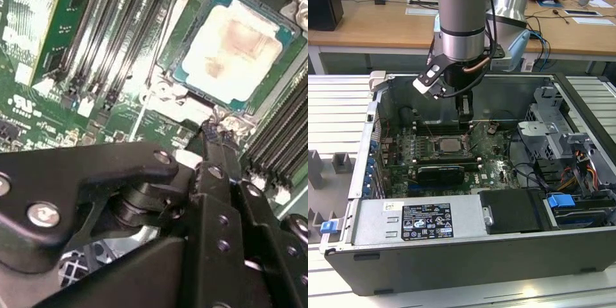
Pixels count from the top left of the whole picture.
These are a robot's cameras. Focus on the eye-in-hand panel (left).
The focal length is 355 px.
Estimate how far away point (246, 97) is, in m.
0.20
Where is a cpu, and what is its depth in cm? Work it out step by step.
Pixel: (238, 42)
Endpoints: (207, 92), (257, 14)
Span in the image = sqrt((257 - 207)**2 + (92 - 14)**2) = 93 px
Real span ~ 4.7 cm
Distance = focal length * real span / span in the image = 355 * 4.7 / 93 = 17.9 cm
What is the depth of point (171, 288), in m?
0.07
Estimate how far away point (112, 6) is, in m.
0.18
